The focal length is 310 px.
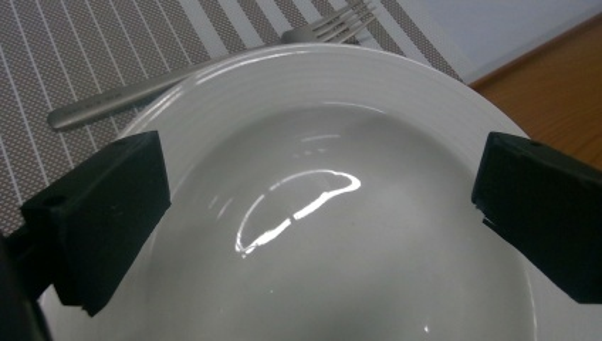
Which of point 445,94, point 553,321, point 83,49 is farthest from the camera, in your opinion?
point 83,49

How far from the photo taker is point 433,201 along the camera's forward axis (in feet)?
0.500

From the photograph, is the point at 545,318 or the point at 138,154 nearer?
the point at 138,154

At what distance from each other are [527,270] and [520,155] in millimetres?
85

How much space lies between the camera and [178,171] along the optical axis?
125 mm

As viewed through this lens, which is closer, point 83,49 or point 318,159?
point 318,159

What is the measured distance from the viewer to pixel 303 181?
15.1 cm

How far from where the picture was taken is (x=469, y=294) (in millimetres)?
139

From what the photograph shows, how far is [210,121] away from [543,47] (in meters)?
0.218

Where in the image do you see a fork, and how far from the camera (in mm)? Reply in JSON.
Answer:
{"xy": [141, 91], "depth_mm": 170}

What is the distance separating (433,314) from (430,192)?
0.056 metres

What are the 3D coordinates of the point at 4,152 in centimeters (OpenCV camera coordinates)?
(-14.4, -0.9, 14.9)

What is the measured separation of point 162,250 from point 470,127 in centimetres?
14.8

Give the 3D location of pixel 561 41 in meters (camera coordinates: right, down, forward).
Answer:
(0.179, -0.089, 0.210)

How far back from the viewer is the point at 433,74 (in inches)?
5.95

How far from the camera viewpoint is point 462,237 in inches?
5.74

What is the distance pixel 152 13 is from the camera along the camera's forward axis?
19.1cm

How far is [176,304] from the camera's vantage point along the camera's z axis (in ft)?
0.399
